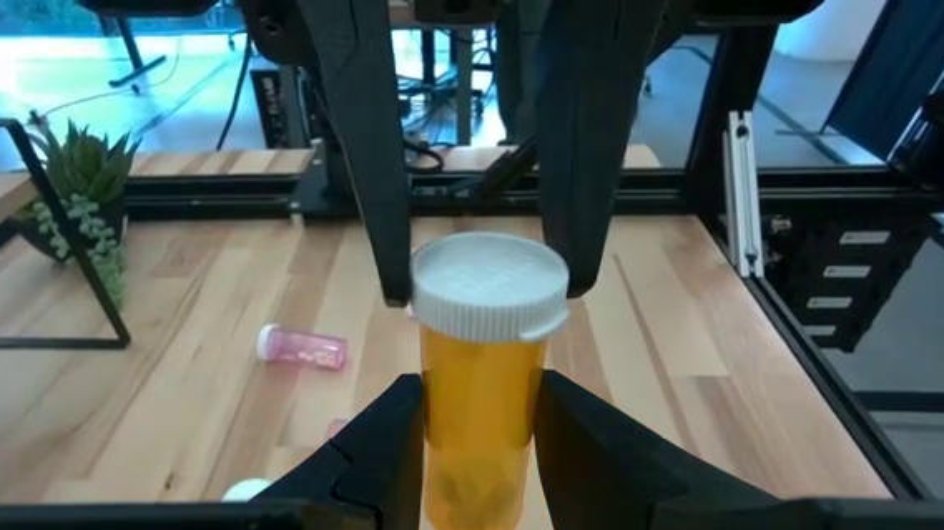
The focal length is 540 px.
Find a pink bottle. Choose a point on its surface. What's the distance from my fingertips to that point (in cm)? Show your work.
Where the fingertips would meet: pixel (476, 398), depth ≈ 11.0 cm
Pink bottle: pixel (285, 346), depth ≈ 39.8 cm
Forward = object depth - fingertip depth = 39.8 - 11.0 = 28.8 cm
Right of the fingertips ≈ -11.4 cm
Down from the fingertips ≈ 1.2 cm
Distance = √(forward² + right² + down²) = √(28.8² + (-11.4)² + 1.2²) = 31.0 cm
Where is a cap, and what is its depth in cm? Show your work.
Position in the image: (489, 274)
Edge pixels: (414, 286), (567, 286)
Apparent span = 567 - 414 = 153 px
Actual span ≈ 2.4 cm
Depth = focal length × actual span / apparent span = 540 × 2.4 / 153 = 8.5 cm
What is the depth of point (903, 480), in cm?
30.8
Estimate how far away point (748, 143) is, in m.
0.487
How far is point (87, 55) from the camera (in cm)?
413.8
